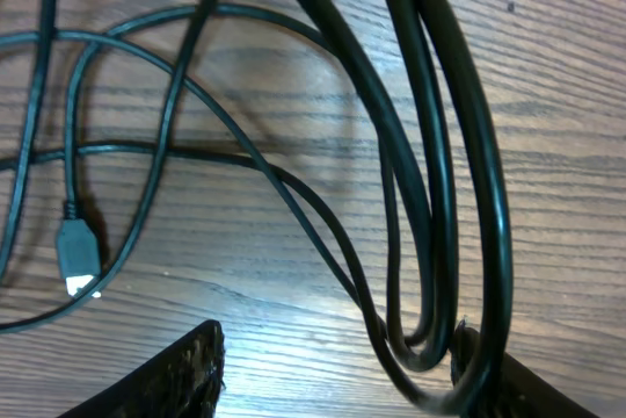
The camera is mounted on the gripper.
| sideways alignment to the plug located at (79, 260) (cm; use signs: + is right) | -11.9 |
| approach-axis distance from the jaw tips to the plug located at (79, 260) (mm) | 71 |
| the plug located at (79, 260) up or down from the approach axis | down |
